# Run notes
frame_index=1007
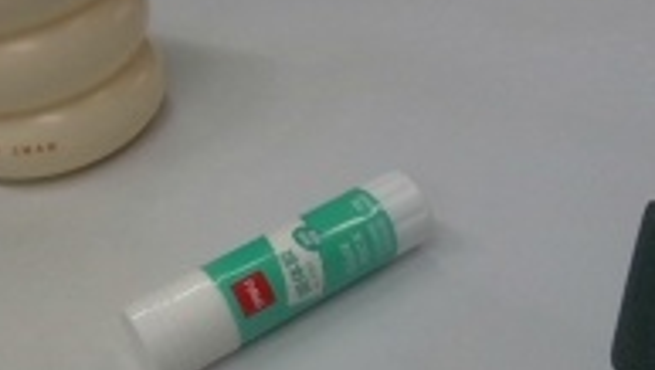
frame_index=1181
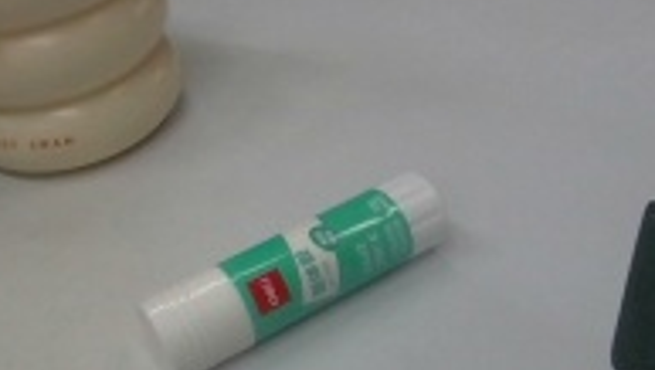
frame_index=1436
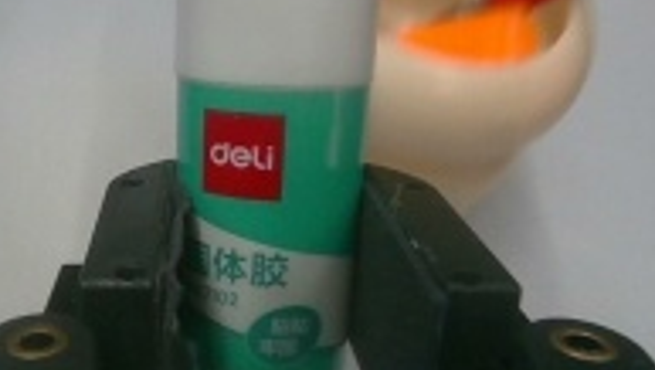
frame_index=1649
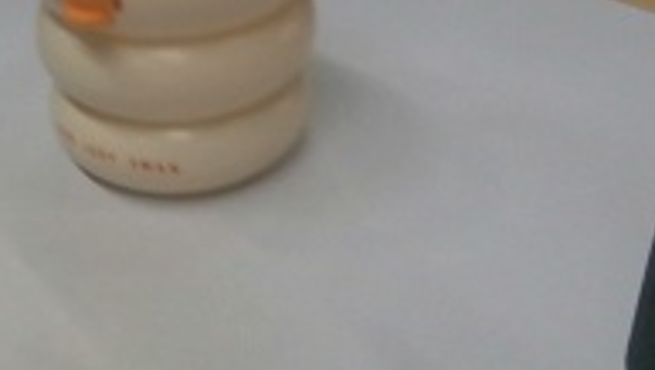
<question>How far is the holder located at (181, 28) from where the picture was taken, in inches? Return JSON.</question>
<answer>{"result_in": 8.7}</answer>
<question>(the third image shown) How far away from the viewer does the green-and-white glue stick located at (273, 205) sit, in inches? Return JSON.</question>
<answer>{"result_in": 3.4}</answer>
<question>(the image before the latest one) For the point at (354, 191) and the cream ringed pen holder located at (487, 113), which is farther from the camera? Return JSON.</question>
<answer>{"result": "cream ringed pen holder located at (487, 113)"}</answer>
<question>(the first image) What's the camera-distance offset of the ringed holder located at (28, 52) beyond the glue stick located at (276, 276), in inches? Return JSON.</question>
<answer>{"result_in": 1.8}</answer>
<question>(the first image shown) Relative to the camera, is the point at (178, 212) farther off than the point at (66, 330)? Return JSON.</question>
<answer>{"result": true}</answer>
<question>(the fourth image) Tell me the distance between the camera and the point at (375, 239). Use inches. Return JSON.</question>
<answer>{"result_in": 10.3}</answer>
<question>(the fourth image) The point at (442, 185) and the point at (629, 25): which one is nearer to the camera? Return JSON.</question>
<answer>{"result": "point at (442, 185)"}</answer>
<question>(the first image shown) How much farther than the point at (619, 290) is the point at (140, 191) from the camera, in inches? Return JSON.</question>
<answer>{"result_in": 2.2}</answer>
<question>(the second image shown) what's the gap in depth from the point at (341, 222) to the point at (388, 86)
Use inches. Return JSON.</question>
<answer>{"result_in": 4.2}</answer>
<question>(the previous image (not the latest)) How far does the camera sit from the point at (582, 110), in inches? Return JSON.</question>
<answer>{"result_in": 13.6}</answer>
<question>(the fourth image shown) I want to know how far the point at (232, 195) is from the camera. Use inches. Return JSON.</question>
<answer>{"result_in": 10.8}</answer>
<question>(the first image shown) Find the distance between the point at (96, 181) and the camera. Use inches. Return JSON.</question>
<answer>{"result_in": 11.4}</answer>
